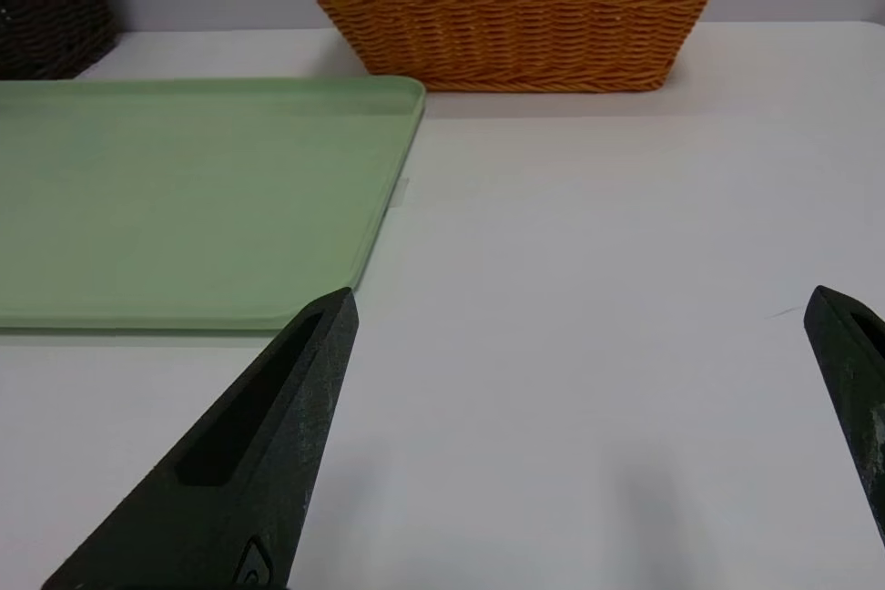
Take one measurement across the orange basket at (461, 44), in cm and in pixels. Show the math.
Physical size ≈ 23.2 cm
Edges: (351, 45), (680, 45)
Apparent size = 680 - 351 = 329 px
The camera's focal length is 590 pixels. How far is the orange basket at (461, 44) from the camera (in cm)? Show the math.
Depth = focal length * physical size / apparent size = 590 * 23.2 / 329 = 41.6 cm
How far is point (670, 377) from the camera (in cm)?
24.2
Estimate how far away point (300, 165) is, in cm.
37.2
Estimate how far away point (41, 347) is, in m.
0.262
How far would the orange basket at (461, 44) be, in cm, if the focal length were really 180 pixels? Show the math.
Depth = focal length * physical size / apparent size = 180 * 23.2 / 329 = 12.7 cm
